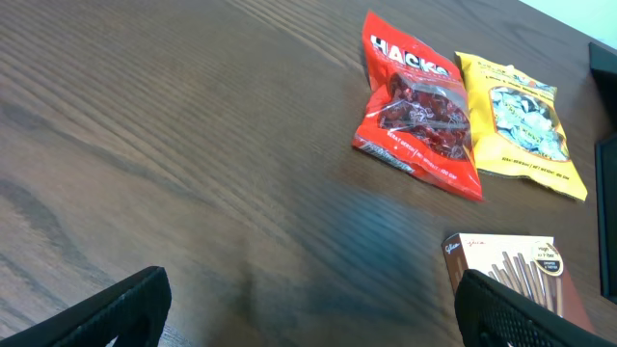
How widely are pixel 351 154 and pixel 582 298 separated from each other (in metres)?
0.199

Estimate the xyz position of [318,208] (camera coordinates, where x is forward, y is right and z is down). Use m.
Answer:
(0.213, 0.005, 0.024)

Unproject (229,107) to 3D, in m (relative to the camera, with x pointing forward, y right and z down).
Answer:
(0.239, -0.062, -0.051)

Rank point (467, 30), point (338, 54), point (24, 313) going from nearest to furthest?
point (24, 313), point (338, 54), point (467, 30)

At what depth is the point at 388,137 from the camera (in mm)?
221

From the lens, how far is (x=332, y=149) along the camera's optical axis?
242 mm

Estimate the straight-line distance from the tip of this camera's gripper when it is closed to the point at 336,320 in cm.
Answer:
10.0

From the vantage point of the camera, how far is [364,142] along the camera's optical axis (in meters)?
0.221

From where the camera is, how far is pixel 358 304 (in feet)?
0.614

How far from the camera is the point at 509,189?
26.5 centimetres

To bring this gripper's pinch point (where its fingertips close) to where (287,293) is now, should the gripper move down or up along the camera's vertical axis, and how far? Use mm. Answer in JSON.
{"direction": "down", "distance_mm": 35}

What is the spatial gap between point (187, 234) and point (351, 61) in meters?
0.218

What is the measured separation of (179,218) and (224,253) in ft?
0.113

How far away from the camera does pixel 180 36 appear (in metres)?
0.266

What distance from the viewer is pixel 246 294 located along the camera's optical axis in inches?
6.90

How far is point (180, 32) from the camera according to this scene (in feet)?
0.879

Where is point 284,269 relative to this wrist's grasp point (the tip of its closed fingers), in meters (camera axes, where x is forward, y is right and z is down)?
(0.092, -0.014, 0.023)

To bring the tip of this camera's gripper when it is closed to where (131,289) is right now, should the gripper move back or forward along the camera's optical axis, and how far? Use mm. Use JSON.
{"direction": "back", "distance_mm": 18}

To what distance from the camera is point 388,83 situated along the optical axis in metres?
0.252

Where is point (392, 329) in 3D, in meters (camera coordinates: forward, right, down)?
(0.184, 0.049, 0.092)

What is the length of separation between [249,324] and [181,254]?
0.178ft

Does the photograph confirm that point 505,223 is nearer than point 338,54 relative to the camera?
Yes

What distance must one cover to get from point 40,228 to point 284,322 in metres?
0.142

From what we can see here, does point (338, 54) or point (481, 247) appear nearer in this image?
point (481, 247)

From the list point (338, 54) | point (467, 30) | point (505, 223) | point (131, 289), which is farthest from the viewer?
point (467, 30)

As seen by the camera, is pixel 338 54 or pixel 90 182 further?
pixel 338 54

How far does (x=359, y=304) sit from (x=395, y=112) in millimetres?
137
